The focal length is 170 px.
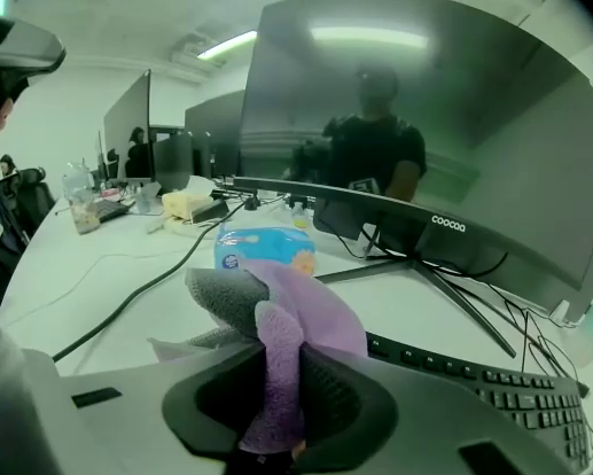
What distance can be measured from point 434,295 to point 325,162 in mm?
254

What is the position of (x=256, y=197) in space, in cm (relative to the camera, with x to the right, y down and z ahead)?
(-11.3, -11.4, 48.9)

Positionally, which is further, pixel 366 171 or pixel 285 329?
pixel 366 171

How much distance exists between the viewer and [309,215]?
44.0cm

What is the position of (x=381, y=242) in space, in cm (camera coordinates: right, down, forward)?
(17.3, 0.8, 34.1)

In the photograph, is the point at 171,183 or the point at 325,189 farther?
the point at 171,183

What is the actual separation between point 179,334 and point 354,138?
0.290m

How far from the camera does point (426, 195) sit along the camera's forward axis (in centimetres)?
18.0

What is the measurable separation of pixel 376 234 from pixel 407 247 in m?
0.133

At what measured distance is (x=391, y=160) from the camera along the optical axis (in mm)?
188

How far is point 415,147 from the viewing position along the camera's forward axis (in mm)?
174

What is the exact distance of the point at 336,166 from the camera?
214 mm

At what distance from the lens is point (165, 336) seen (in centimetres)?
12.5

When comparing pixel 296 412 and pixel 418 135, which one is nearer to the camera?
pixel 296 412

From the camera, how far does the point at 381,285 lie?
24.1 centimetres

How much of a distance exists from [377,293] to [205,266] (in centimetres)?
25.2

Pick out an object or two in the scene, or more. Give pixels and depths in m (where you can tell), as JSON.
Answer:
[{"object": "keyboard", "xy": [492, 389]}, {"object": "cloth", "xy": [278, 340], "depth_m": 0.089}]

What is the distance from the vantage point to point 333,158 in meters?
0.214
